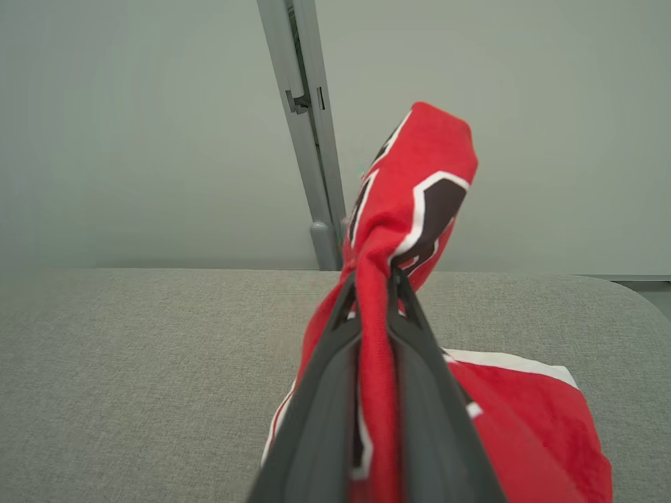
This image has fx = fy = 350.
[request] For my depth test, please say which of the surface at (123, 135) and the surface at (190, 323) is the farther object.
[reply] The surface at (123, 135).
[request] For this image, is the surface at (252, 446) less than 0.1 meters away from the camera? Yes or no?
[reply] No.
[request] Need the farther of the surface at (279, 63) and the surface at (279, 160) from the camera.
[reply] The surface at (279, 160).
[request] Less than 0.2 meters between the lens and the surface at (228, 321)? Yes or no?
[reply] No.
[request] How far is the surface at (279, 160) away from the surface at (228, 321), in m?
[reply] 0.316 meters.
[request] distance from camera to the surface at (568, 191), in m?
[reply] 0.547 meters.
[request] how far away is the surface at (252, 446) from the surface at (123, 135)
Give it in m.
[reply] 0.549 meters.
